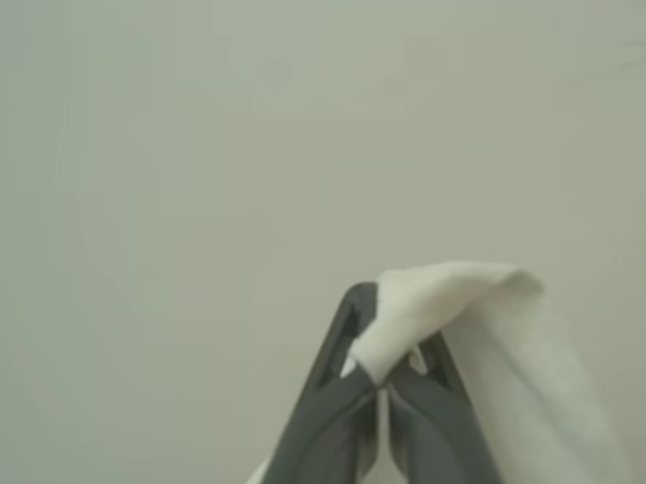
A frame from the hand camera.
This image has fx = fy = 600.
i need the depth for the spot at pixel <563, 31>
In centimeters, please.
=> About 34.9 cm.
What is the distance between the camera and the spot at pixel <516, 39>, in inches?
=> About 14.1 in.
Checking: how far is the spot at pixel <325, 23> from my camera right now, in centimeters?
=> About 38.9 cm.
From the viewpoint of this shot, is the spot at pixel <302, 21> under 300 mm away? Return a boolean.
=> False
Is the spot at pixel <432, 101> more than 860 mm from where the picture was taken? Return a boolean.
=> False
